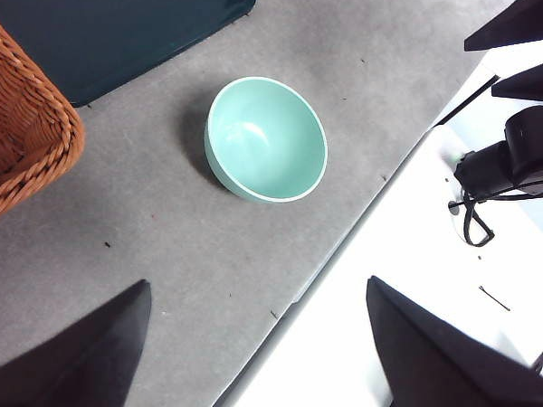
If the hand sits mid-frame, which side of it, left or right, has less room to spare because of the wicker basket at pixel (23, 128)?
Left

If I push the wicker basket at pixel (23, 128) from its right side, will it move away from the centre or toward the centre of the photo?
Away from the centre

